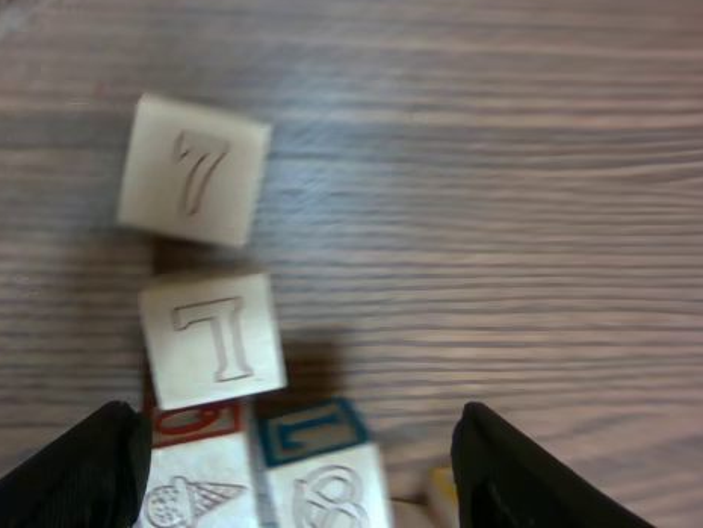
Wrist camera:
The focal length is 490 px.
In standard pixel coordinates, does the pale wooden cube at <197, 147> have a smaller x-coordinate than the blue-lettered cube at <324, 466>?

yes

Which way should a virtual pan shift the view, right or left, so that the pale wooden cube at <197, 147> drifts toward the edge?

right

